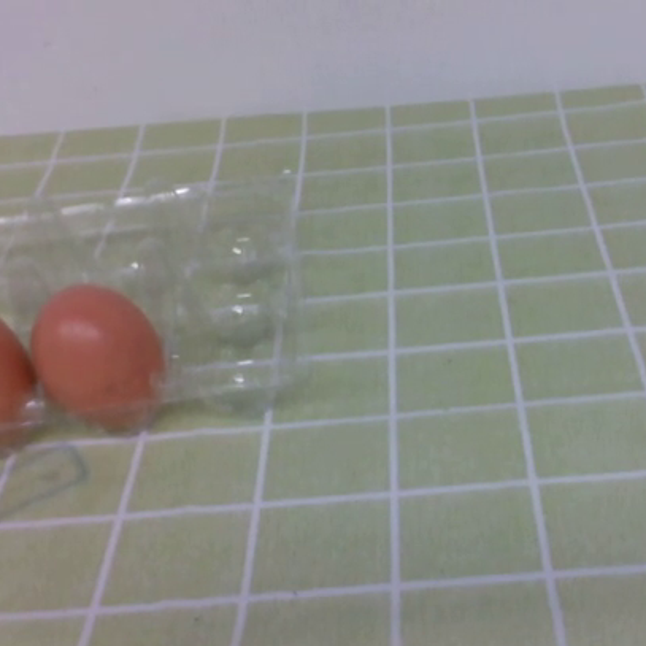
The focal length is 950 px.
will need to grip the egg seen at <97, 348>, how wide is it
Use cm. Around 4.8 centimetres across.
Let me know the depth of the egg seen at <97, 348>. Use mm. Somewhere near 336 millimetres.
